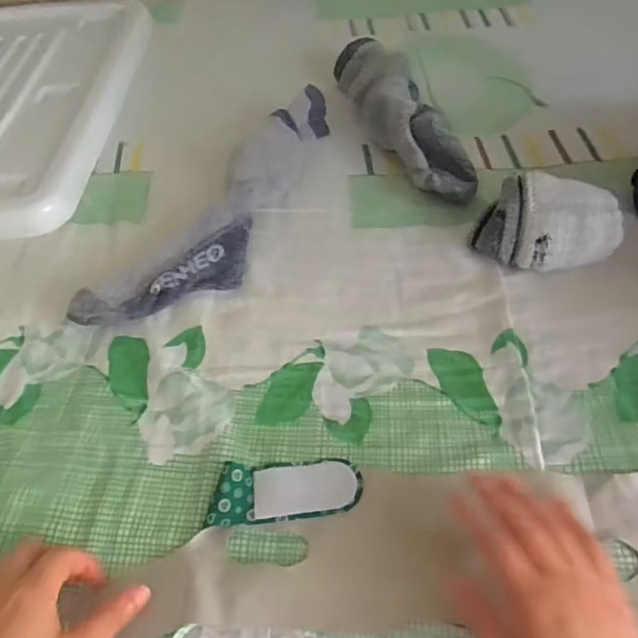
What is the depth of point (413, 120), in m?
0.650
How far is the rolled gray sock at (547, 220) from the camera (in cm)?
54.4
